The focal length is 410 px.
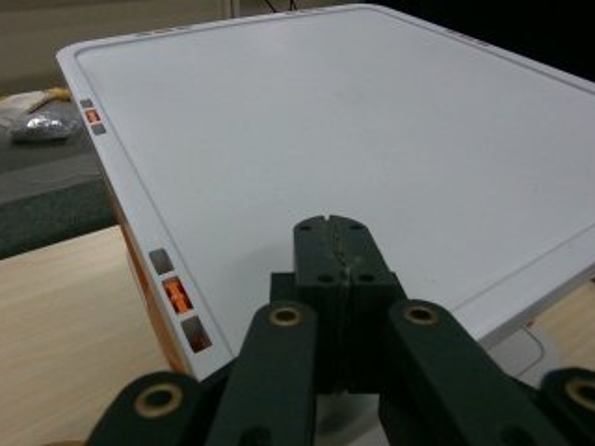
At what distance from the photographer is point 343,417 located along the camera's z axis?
0.258ft

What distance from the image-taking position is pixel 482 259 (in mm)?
120

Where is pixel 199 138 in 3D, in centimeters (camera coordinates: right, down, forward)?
(-4.0, -3.5, 16.7)

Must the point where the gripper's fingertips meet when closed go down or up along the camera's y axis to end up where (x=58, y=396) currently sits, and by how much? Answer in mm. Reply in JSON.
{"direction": "down", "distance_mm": 103}

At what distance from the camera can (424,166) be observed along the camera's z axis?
15.4 centimetres

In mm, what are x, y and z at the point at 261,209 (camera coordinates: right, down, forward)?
(-11, -4, 122)

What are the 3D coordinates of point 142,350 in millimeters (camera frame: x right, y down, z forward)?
(-108, 89, 280)

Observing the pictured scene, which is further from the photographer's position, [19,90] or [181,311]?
[19,90]

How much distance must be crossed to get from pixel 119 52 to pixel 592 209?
24.4 cm

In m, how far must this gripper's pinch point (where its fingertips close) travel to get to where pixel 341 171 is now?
0.04

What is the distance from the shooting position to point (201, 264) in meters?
0.10

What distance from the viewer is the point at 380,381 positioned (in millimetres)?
79

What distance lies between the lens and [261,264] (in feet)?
0.32

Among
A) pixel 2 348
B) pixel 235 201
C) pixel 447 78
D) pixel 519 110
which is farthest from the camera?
pixel 2 348

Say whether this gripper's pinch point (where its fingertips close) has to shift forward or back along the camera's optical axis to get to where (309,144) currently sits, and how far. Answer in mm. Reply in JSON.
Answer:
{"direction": "forward", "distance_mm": 53}

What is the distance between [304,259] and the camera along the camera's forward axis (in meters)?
0.08

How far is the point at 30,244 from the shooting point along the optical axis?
3.918 feet

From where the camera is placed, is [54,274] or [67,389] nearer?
[67,389]

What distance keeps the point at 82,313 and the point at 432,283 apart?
0.29 m

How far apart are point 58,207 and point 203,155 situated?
4.544 feet

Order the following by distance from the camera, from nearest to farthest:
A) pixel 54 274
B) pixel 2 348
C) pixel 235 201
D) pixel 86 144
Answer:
pixel 235 201 < pixel 2 348 < pixel 54 274 < pixel 86 144

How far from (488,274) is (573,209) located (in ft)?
0.21

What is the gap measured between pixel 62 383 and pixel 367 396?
0.831ft

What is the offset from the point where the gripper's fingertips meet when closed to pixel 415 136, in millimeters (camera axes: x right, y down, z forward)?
(41, -45, 59)

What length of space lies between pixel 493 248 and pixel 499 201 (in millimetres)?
18

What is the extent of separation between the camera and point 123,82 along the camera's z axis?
7.98 inches

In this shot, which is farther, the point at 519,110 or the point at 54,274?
the point at 54,274
